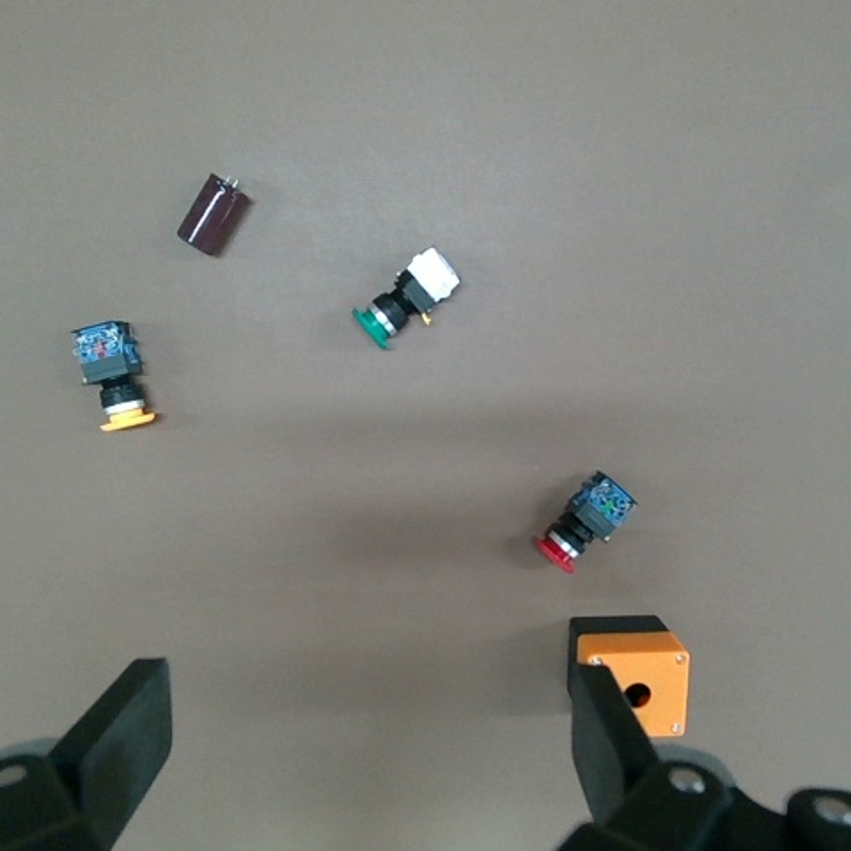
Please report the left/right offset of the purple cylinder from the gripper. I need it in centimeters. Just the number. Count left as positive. 13.9
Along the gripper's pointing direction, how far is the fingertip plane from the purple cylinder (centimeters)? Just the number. 34.6
